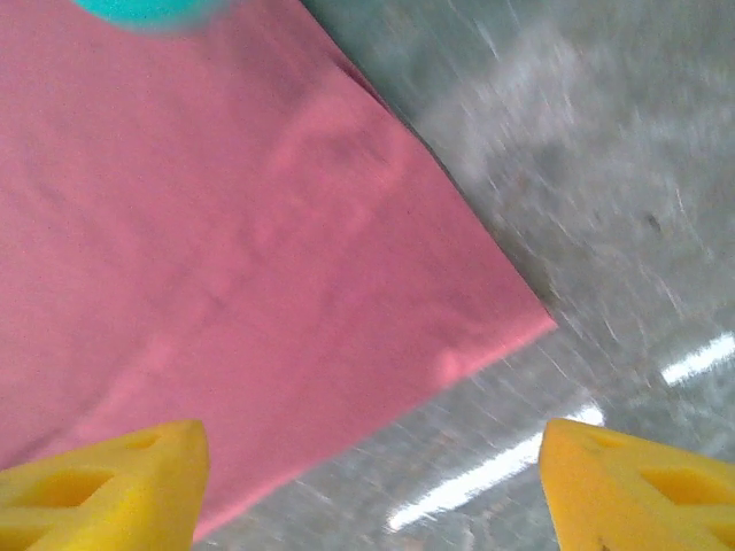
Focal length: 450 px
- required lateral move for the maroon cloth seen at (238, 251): left
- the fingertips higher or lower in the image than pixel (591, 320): lower
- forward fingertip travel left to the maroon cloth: 0.133 meters
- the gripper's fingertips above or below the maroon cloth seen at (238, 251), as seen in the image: below
